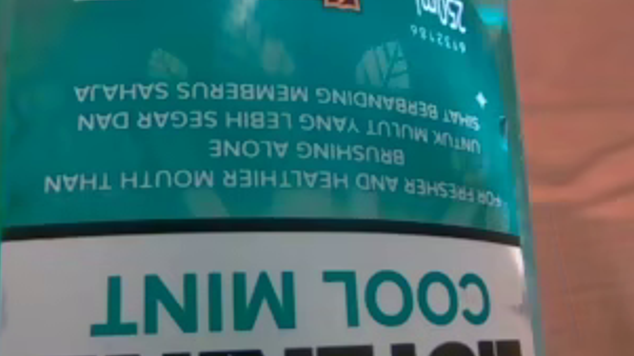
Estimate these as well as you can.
Q1. Point column 489, row 68 is how far from the camera?
A1. 8.2 centimeters.

Q2. How far from point column 268, row 266 is point column 590, row 125?
A2. 34.0 centimeters.

Q3. For point column 140, row 274 and point column 590, row 125, whose distance to the camera is larger?
A3. Point column 590, row 125.

